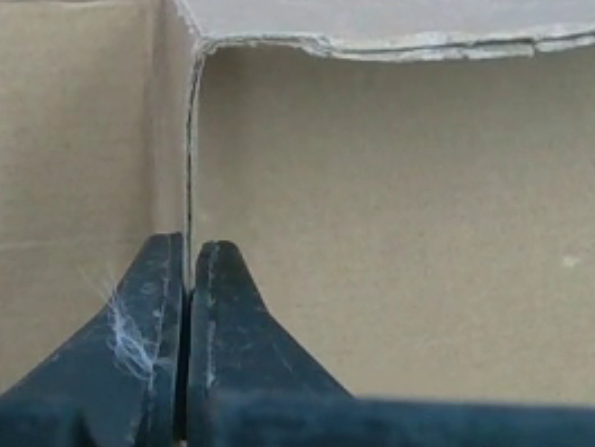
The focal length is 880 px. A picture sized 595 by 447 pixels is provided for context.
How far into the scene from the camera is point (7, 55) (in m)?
0.164

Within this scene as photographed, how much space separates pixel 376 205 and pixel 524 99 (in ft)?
0.130

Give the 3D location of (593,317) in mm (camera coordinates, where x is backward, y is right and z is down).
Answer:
(-227, 72, 23)

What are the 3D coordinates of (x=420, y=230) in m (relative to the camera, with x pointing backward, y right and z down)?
(-0.205, 0.027, 0.001)

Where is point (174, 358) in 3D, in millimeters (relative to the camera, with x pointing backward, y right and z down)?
(-96, -14, 15)

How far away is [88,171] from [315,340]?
0.217 ft

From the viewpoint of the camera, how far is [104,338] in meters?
0.100

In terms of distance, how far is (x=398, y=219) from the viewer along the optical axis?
202 millimetres

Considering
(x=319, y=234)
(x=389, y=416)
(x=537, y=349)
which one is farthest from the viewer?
(x=537, y=349)

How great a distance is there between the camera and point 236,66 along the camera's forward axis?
0.177 metres

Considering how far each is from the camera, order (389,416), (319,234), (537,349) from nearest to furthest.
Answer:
(389,416) < (319,234) < (537,349)

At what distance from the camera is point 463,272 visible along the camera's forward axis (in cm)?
21.3

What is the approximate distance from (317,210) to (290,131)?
0.065 feet

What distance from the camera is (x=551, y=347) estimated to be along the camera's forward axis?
8.96 inches

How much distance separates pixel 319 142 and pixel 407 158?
0.021m

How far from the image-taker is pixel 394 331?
0.700 feet

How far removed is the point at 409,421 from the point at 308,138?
155mm

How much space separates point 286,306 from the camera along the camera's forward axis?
20.3 cm

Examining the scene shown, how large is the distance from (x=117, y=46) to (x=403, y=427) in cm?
14.4

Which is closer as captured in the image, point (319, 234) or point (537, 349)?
point (319, 234)

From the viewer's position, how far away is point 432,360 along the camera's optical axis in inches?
8.64

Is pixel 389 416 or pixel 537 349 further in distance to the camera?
pixel 537 349
